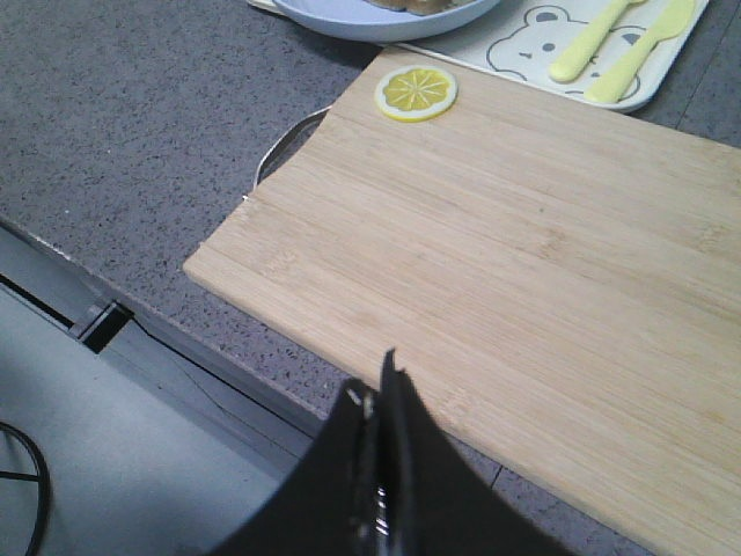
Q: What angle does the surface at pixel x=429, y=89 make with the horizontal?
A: ~1°.
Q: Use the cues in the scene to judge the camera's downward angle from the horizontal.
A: ~57°.
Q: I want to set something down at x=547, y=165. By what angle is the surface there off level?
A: ~1°.
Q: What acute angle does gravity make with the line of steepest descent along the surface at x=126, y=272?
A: ~90°.
